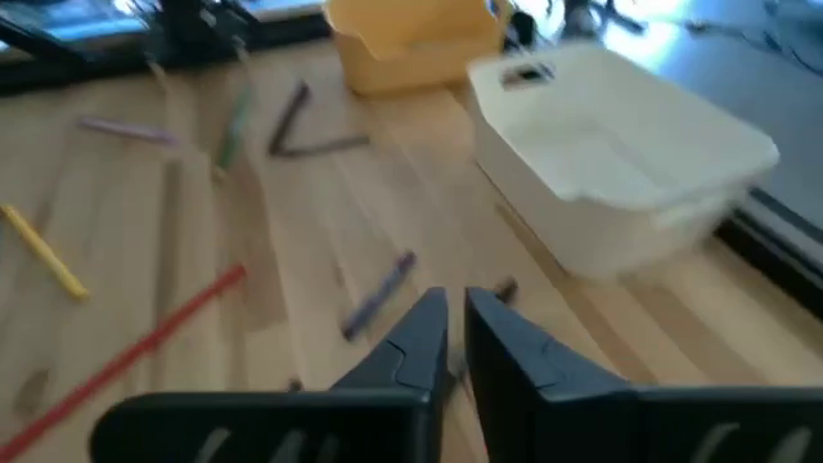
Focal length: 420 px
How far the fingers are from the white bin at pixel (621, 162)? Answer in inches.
~12.8 in
